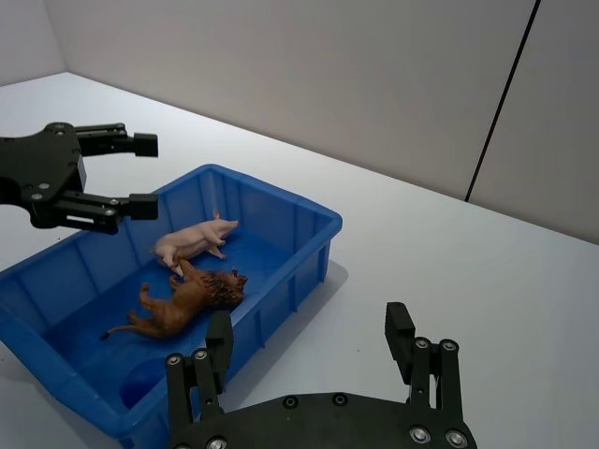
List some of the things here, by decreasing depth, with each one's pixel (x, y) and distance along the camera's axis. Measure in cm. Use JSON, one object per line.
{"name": "pink pig figurine", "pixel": [188, 242], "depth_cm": 36.8}
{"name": "brown lion figurine", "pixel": [200, 289], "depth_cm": 31.8}
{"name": "blue plastic bin", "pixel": [56, 304], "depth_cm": 31.2}

